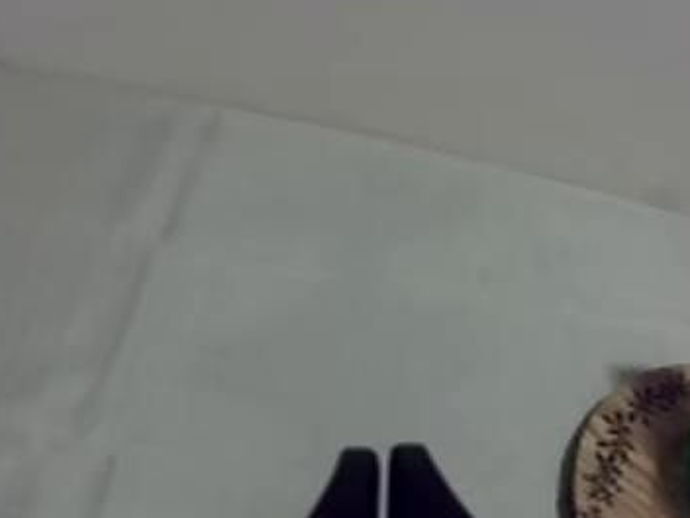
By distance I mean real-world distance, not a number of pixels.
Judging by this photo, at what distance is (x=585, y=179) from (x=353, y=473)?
0.65 metres

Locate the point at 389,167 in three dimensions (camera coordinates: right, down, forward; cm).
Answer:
(3.7, -7.7, 64.2)

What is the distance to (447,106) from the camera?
669mm

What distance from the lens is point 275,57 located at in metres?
0.65

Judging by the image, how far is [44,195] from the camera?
494 millimetres

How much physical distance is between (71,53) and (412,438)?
477 millimetres

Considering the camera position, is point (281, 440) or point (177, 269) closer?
point (281, 440)

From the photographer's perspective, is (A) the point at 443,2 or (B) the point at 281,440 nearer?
(B) the point at 281,440

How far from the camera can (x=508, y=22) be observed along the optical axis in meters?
0.63

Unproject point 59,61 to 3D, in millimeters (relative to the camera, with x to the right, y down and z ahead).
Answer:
(-263, -183, 648)

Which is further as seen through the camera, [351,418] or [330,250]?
[330,250]

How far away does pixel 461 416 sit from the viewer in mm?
411

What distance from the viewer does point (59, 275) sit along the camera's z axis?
0.43m

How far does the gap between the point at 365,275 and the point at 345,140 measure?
0.20m

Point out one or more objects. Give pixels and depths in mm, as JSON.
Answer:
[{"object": "board", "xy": [614, 493], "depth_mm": 370}]

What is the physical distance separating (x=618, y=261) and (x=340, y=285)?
0.845 ft

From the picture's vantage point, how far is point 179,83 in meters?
0.66

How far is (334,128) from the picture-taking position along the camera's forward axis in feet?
2.21
